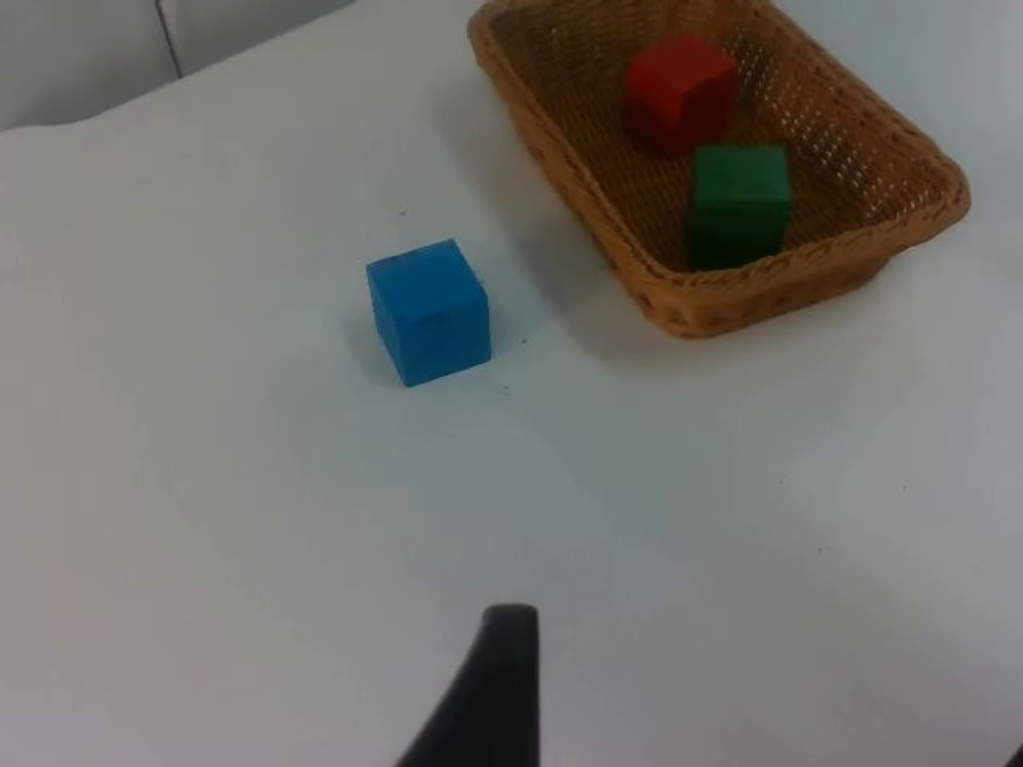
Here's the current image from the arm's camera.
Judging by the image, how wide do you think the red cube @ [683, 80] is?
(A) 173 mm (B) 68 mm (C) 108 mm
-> (B)
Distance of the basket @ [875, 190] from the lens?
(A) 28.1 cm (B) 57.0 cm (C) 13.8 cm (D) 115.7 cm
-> (B)
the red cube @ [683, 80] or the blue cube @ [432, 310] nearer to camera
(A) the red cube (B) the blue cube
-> (B)
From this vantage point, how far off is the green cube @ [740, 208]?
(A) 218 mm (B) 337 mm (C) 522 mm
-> (C)
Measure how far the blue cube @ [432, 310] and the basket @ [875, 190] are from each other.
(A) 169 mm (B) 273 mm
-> (B)
